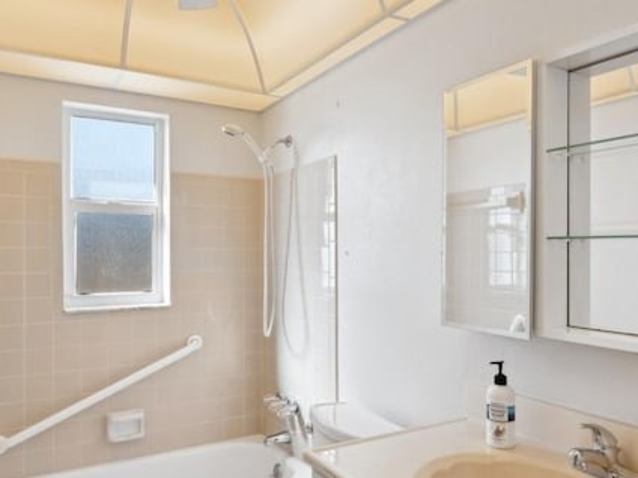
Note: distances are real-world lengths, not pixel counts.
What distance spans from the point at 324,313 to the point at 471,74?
1240 mm

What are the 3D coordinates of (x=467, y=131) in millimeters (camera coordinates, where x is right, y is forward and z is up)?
(451, 1591, 325)

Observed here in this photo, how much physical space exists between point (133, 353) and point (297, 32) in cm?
172

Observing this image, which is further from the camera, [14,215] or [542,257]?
[14,215]

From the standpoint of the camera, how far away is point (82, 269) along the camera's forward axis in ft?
8.71

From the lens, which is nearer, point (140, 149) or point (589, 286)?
point (589, 286)

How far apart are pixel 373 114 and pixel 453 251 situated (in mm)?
723

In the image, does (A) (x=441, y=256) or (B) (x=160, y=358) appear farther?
(B) (x=160, y=358)

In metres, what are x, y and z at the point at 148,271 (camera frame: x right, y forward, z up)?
(-0.88, 2.79, -0.17)

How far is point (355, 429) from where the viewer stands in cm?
184

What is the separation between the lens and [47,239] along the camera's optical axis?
2.51 metres

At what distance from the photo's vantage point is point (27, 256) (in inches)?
97.4

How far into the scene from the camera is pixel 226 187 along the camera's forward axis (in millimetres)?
2928

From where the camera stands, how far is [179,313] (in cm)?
278

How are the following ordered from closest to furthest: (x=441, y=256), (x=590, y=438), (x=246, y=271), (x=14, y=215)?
(x=590, y=438) < (x=441, y=256) < (x=14, y=215) < (x=246, y=271)

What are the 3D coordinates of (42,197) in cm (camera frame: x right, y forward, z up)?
(-126, 251, 19)

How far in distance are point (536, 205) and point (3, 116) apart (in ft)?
7.51

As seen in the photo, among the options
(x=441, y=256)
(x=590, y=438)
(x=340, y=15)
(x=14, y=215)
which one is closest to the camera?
(x=590, y=438)

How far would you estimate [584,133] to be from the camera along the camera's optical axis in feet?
4.35

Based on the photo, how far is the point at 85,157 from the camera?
8.78 feet

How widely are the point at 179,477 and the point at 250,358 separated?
2.22ft

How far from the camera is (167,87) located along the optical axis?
261 cm

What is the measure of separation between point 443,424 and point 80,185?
2.06m
